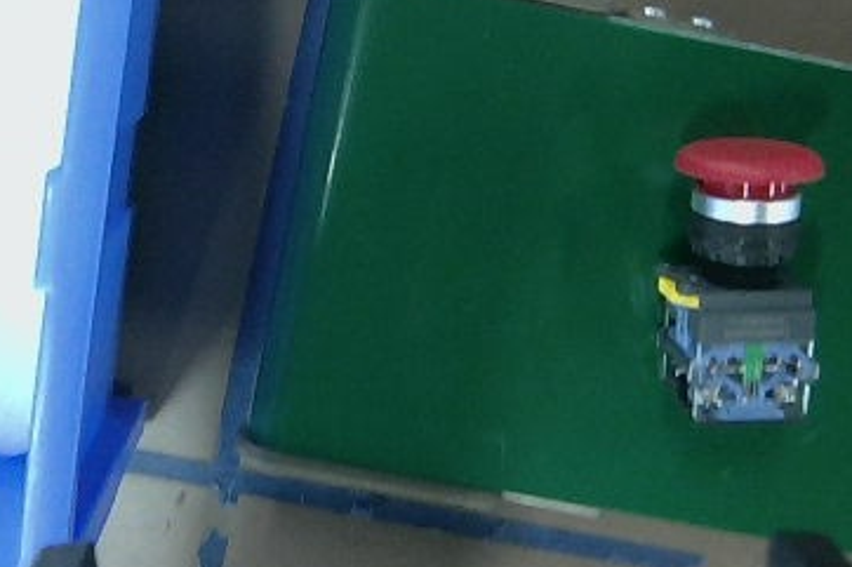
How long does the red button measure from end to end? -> 4.1 centimeters
